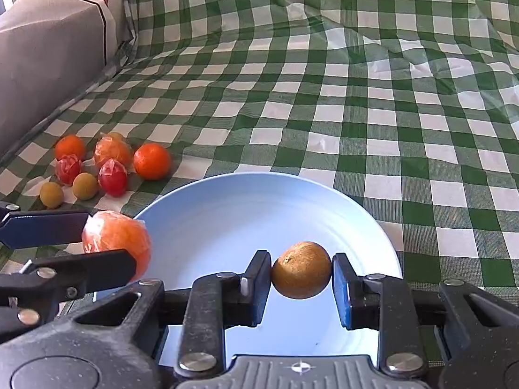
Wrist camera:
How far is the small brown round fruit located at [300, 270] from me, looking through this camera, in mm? Approximately 123 millimetres.
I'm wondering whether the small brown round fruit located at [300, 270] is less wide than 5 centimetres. yes
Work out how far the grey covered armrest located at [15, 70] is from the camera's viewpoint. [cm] It's roughly 32 centimetres from the lens.
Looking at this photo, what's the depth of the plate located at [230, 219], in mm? About 273 millimetres.
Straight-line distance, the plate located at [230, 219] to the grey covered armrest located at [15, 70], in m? Around 0.36 metres, point to point.
